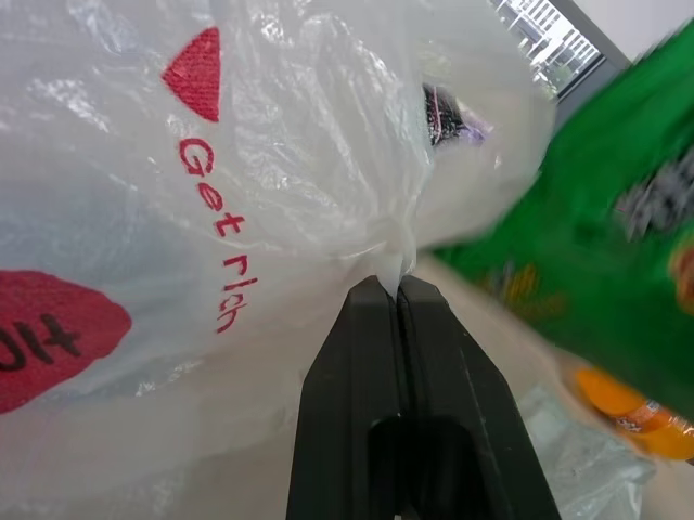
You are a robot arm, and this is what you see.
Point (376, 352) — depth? 7 cm
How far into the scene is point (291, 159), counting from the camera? 10 cm
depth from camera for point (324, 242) 10 cm
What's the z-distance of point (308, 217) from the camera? 10 cm
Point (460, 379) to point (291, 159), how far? 7 cm
